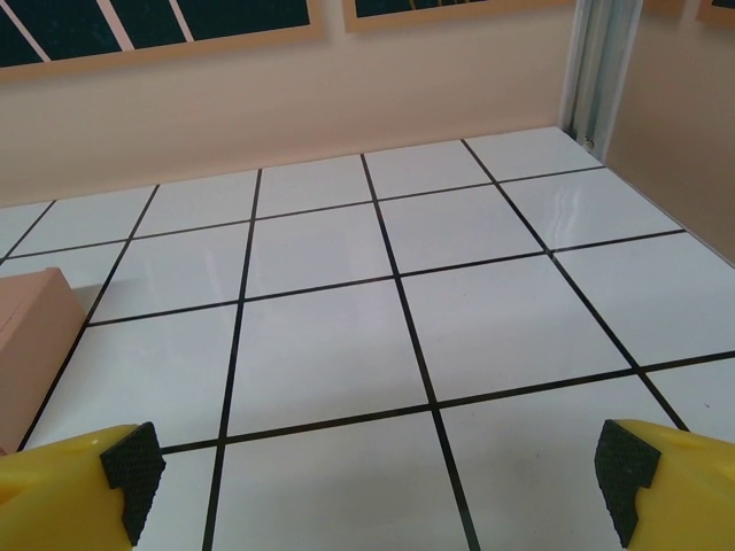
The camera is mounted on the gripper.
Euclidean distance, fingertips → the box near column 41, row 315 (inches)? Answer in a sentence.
I estimate 9.5 inches.
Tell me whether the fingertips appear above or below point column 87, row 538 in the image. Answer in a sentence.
In the image, the fingertips are above point column 87, row 538.
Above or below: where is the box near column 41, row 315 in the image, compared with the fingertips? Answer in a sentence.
In the image, the box near column 41, row 315 is above the fingertips.
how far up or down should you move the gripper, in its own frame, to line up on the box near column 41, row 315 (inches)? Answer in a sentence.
Shift 2.2 inches down.
